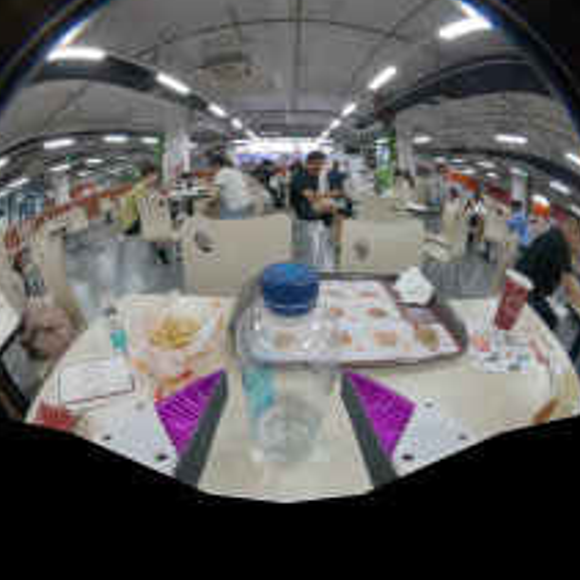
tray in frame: yes
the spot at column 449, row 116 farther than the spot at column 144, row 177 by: 1.80 m
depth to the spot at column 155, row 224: 1.79 m
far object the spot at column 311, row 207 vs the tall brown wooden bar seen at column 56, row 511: can't see any tall brown wooden bar
